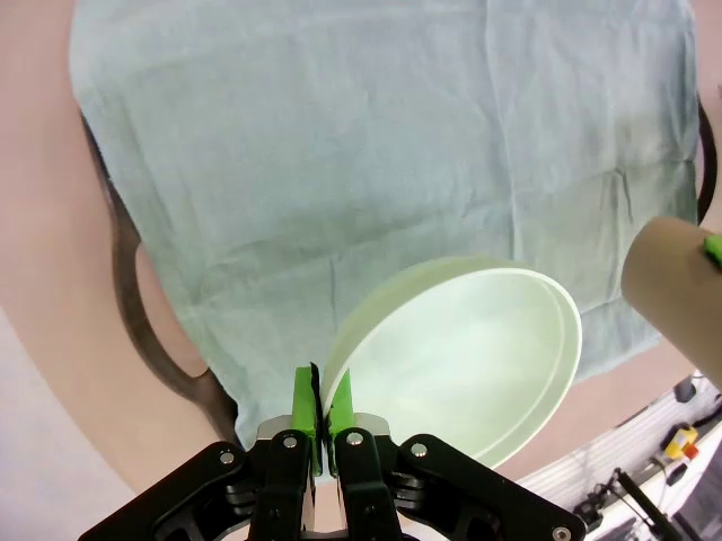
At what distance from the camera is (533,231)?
0.245m

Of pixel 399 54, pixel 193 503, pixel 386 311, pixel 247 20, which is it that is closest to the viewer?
pixel 193 503

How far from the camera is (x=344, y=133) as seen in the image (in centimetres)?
19.8

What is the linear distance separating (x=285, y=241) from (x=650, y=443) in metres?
1.002

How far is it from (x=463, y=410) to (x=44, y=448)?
315 mm

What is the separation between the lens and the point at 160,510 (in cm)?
7.9

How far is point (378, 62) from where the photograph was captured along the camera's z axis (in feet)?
0.612

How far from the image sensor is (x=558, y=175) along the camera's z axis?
23.3 centimetres

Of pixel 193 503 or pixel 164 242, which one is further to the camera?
pixel 164 242

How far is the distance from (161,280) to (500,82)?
0.215 metres

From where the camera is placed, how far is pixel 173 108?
6.91 inches

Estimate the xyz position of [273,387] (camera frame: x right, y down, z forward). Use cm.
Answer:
(-5.0, 6.9, 25.1)

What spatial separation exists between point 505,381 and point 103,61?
24.1 centimetres

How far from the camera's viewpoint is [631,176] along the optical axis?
0.245m

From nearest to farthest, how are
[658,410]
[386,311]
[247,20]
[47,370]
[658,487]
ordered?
1. [386,311]
2. [247,20]
3. [47,370]
4. [658,410]
5. [658,487]

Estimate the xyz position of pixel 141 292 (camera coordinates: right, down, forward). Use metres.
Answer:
(-0.106, 0.007, 0.187)

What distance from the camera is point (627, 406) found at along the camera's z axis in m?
0.374

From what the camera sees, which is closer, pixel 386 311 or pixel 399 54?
pixel 386 311

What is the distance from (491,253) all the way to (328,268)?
0.334 ft

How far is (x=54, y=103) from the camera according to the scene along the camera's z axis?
0.160 meters

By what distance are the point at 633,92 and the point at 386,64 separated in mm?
184

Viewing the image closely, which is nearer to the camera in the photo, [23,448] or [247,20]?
[247,20]

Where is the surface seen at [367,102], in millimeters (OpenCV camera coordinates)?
(7, -90, 194)
